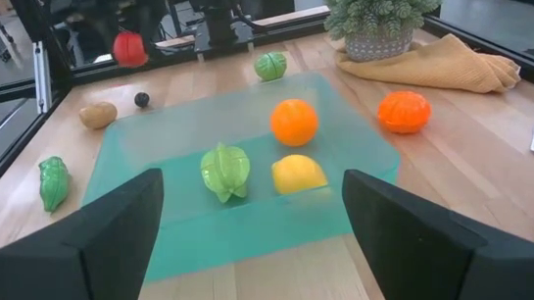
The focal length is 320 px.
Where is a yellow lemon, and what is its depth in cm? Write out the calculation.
Position in the image: (299, 175)
Opposite edges: (273, 178), (319, 167)
Span in pixels = sqrt((319 - 273)^2 + (178 - 167)^2) = 47 px
Real span ≈ 4.3 cm
Distance from the camera = focal length * real span / span in pixels = 320 * 4.3 / 47 = 29.3 cm
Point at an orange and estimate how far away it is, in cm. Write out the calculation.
Position in the image: (294, 116)
Opposite edges: (270, 123), (317, 123)
Span in pixels = 317 - 270 = 47 px
Real span ≈ 5.2 cm
Distance from the camera = focal length * real span / span in pixels = 320 * 5.2 / 47 = 35.4 cm
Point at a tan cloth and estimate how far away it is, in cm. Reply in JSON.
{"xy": [440, 65], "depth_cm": 41.2}
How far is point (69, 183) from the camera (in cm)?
39.3
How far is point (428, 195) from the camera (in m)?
0.284
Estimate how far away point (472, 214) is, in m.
0.259
